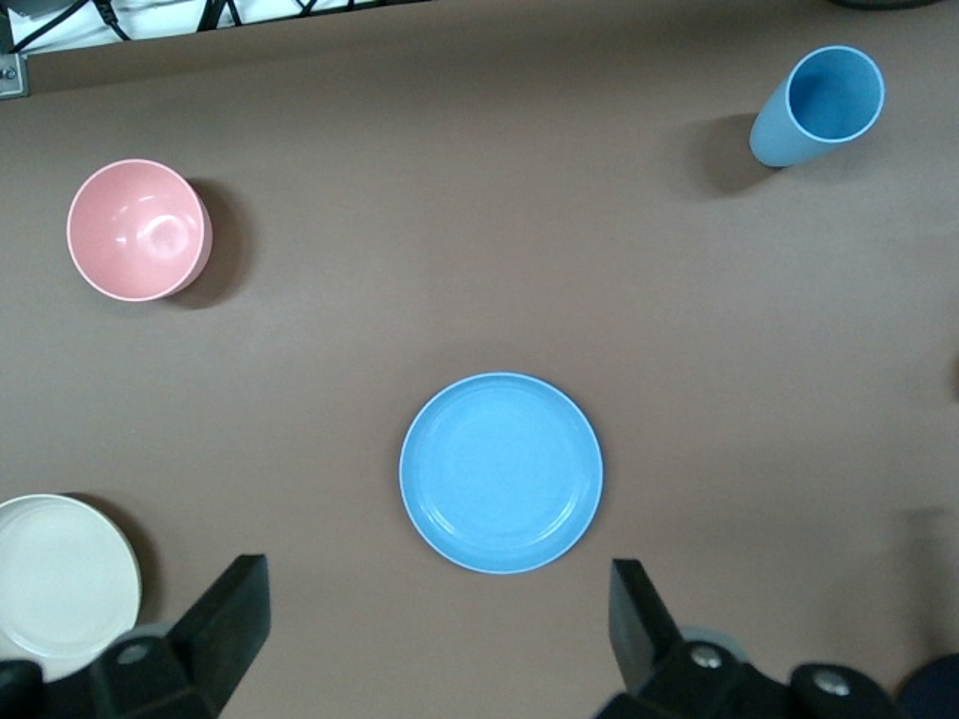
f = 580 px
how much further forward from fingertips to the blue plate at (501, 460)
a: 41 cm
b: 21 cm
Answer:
a
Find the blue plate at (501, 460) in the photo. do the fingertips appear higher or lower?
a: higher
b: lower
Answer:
b
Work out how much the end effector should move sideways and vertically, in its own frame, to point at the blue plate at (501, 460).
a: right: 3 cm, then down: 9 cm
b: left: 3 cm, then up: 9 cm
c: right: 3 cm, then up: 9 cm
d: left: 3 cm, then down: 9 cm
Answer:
a
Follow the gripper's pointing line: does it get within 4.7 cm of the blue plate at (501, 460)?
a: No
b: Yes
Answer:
a
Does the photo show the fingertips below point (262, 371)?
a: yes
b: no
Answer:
a
